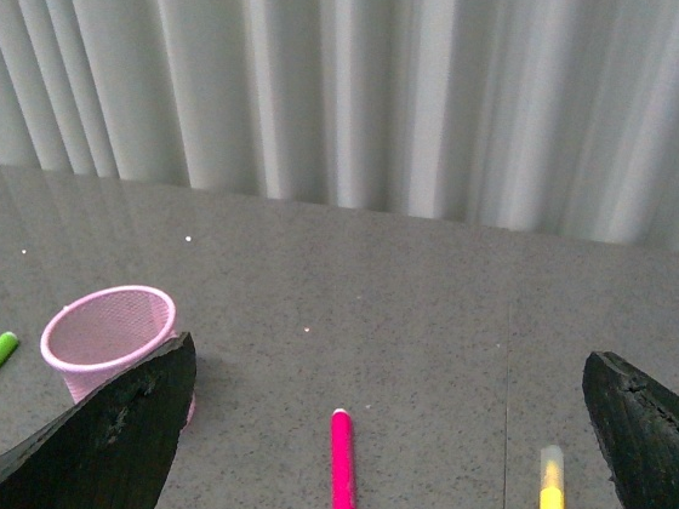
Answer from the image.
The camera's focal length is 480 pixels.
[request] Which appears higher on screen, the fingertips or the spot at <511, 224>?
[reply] the spot at <511, 224>
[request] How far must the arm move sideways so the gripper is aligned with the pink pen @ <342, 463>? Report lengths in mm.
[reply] left 15 mm
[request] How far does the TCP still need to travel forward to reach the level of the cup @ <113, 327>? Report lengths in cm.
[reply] 22.6 cm
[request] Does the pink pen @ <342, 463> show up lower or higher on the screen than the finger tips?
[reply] lower
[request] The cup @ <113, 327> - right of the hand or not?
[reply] no
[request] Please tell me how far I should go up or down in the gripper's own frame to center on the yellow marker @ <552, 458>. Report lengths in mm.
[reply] down 238 mm
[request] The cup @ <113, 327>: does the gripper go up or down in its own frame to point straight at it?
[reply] down
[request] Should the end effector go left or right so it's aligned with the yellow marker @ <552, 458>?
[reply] right
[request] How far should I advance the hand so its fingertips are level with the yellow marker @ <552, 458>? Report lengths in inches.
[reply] 6.0 in
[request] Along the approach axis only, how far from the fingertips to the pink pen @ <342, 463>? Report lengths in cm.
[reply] 14.7 cm
